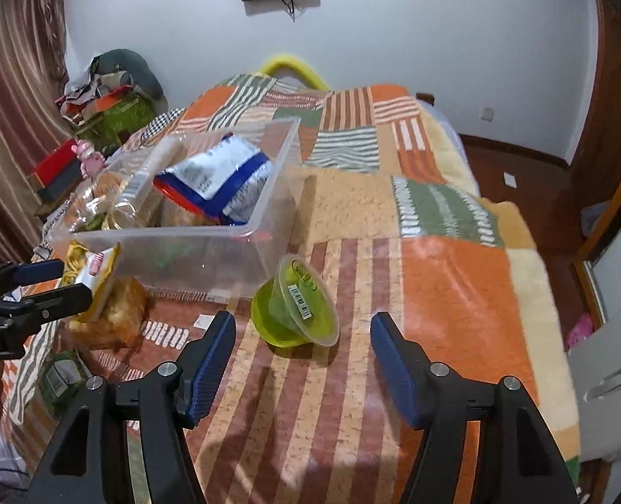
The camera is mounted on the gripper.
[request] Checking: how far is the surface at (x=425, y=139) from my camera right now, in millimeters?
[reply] around 426 millimeters
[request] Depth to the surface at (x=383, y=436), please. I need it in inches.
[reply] around 4.3 inches
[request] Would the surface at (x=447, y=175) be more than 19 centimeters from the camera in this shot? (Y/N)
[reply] Y
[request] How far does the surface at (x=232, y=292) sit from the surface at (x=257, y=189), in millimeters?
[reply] around 77 millimeters
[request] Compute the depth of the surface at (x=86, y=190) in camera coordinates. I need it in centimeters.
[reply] around 17.4 centimeters
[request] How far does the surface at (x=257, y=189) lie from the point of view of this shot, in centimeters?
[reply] around 17.3 centimeters
